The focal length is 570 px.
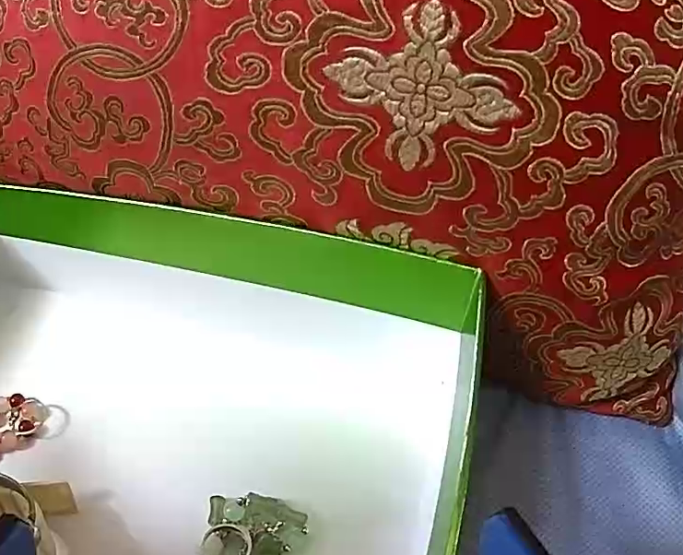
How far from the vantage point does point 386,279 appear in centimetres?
23.4

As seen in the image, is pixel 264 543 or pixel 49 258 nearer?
pixel 264 543

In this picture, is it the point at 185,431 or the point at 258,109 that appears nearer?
the point at 258,109

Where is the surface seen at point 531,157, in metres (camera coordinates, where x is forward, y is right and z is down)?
(0.184, 0.065, -0.042)

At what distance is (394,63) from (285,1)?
41mm

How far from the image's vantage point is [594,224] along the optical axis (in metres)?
0.19

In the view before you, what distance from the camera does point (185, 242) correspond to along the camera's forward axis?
0.25m

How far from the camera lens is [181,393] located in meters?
0.25

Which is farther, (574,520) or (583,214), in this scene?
(574,520)

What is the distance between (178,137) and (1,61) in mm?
98

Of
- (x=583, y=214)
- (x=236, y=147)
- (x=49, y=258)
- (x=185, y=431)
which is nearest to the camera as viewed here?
(x=583, y=214)

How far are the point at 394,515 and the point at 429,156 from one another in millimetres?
138

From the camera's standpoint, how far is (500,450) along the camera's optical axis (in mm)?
244

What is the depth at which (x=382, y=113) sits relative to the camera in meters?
0.19

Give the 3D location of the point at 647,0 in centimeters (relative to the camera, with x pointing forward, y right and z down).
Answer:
(14.4, 9.8, -8.9)

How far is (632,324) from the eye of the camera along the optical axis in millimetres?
220

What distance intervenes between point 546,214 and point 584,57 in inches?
2.31

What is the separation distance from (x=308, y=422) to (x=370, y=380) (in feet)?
0.12

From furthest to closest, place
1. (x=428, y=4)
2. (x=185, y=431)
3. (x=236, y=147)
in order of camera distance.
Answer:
(x=185, y=431) > (x=236, y=147) > (x=428, y=4)

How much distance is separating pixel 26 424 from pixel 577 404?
26.3cm

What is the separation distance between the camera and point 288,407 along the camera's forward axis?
9.72 inches

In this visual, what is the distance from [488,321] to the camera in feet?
0.77

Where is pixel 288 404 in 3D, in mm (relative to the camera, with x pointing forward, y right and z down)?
(249, -23, 56)
